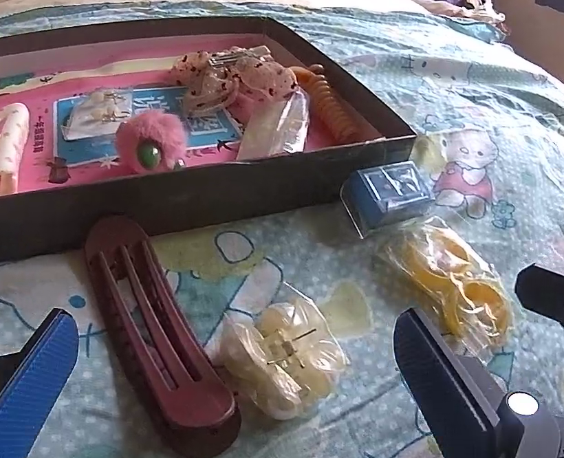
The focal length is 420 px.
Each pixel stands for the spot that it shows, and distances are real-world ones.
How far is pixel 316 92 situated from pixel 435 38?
14.49 inches

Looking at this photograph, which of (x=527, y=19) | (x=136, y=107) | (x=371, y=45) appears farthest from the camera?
(x=527, y=19)

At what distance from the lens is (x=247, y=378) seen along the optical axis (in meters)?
0.15

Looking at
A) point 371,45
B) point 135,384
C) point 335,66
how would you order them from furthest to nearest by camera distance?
point 371,45 > point 335,66 > point 135,384

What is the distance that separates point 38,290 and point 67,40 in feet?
0.82

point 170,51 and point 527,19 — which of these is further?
point 527,19

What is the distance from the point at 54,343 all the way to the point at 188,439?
66 mm

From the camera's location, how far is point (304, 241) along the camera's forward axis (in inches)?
8.26

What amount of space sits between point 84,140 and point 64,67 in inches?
5.01

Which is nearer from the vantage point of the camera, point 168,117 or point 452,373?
point 452,373

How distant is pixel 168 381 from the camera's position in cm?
14.1

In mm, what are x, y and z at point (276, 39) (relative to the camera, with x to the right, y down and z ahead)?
(-2, -174, 364)

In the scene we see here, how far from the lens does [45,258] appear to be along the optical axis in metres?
0.17

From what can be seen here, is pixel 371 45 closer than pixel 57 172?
No

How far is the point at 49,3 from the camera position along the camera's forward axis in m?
0.45

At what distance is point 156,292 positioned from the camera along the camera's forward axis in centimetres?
17.1

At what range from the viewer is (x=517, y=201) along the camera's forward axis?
267 mm

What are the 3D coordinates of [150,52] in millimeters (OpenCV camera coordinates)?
(-114, -155, 337)

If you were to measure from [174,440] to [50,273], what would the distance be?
8.9 centimetres

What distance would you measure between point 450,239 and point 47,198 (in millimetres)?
201

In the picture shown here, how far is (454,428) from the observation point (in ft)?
0.26

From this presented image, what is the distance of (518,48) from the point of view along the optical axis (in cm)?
150.7

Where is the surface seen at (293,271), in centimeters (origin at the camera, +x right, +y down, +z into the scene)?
(0.5, 2.0, 19.8)
